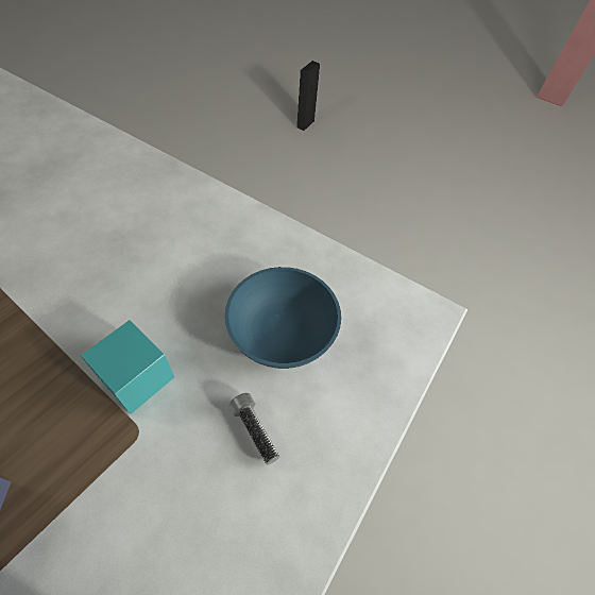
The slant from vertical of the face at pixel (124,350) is 90°.
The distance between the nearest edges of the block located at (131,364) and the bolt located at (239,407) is 5.3 centimetres.
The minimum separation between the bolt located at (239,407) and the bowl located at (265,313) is 2.4 centimetres.
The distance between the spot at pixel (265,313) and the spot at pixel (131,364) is 12.2 centimetres.
